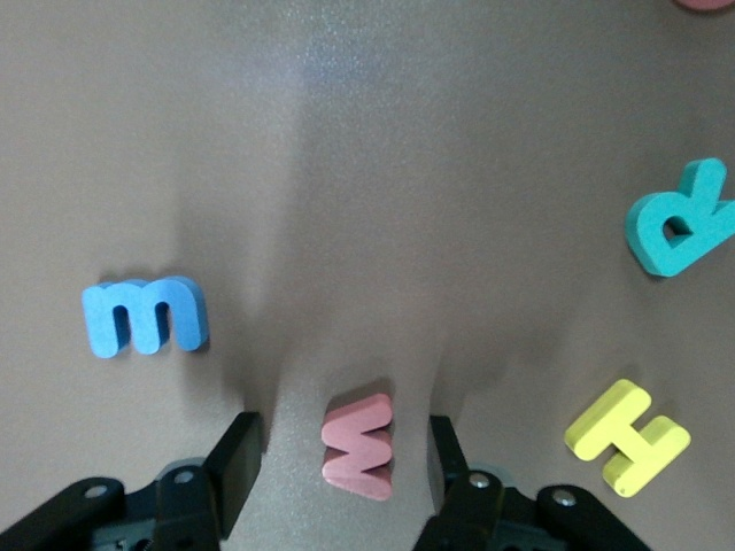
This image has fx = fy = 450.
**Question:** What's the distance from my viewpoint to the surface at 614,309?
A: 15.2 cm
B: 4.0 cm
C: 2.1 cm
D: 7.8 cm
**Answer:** A

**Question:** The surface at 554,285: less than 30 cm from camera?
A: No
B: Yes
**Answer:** B

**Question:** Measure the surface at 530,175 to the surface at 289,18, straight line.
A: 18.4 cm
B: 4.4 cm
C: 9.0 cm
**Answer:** C

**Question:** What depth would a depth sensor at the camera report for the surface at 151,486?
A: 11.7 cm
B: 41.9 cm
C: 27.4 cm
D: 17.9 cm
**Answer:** A

